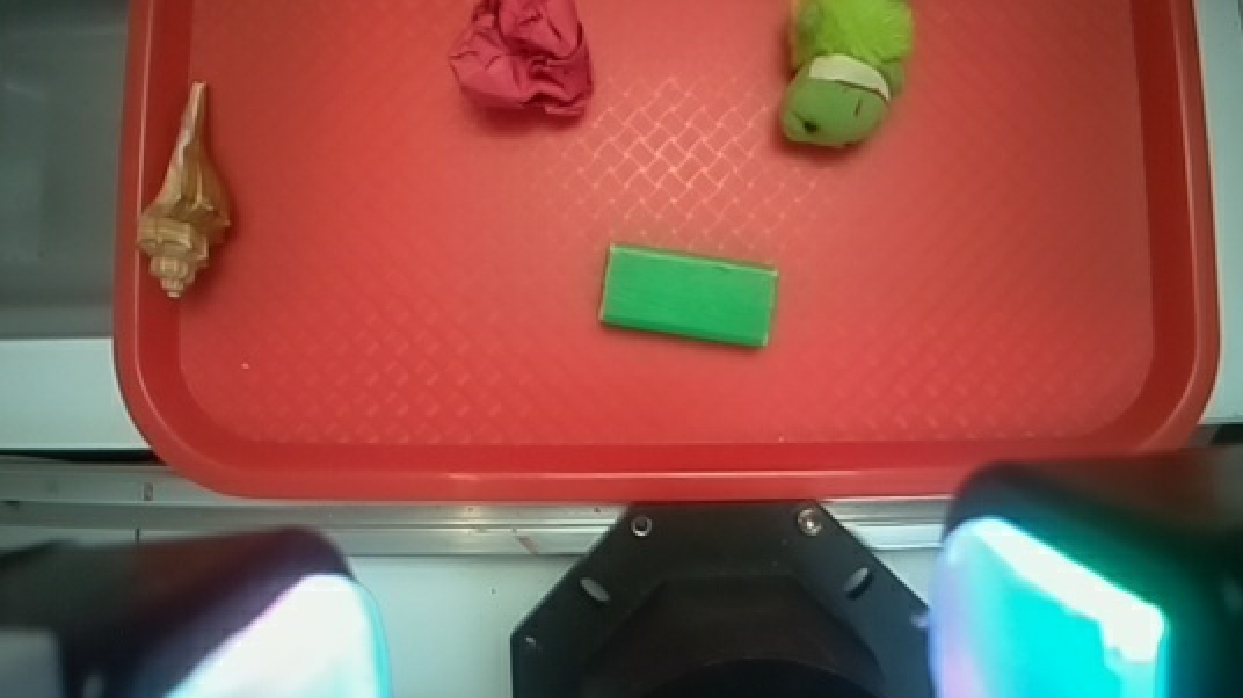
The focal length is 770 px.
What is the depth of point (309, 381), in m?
0.275
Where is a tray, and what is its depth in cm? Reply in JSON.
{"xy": [662, 420], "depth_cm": 27.8}
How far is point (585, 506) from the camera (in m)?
0.278
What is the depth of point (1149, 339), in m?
0.286
